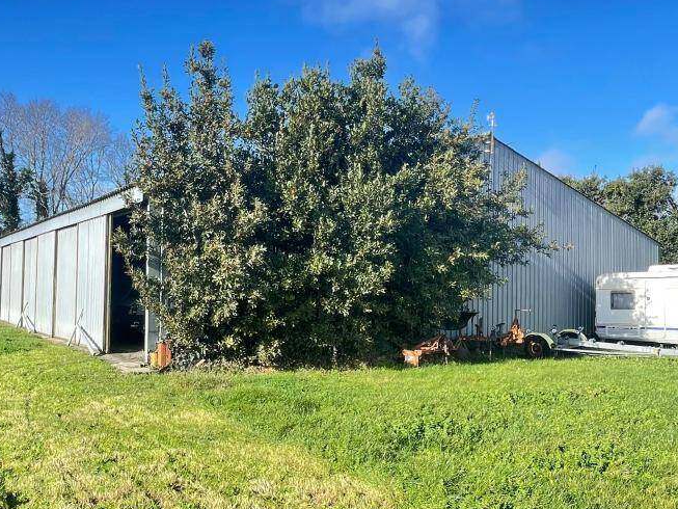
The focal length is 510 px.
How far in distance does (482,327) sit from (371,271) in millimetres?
6034

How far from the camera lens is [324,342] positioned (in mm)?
8639

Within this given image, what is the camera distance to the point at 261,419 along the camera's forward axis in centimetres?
532

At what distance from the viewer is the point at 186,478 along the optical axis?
12.3 feet

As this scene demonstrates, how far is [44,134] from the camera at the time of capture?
30363 millimetres

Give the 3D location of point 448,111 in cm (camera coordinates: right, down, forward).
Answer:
(210, -276, 1030)

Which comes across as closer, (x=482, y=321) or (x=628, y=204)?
(x=482, y=321)

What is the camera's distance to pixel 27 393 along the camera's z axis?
20.9 ft

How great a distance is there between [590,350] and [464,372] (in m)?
5.44

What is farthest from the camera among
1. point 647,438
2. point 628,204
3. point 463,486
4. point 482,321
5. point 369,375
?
point 628,204

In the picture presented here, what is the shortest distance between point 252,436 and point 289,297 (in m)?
3.69

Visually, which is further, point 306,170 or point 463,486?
point 306,170

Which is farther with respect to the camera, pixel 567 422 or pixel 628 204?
pixel 628 204

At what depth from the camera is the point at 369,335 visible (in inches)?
353

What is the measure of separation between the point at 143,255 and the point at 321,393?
4139 mm

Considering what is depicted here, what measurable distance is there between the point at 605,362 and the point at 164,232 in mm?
8428

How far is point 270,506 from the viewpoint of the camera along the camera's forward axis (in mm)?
3301

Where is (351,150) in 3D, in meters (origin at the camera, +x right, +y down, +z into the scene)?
(0.20, -1.85, 9.33)

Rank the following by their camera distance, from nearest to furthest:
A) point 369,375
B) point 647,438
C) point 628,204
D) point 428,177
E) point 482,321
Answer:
point 647,438, point 369,375, point 428,177, point 482,321, point 628,204

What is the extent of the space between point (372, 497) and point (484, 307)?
33.6ft

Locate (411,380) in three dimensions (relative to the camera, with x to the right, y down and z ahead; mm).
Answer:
(1028, 1822, 7323)

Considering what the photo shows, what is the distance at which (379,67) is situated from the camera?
32.2 feet

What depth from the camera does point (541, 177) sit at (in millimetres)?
15369
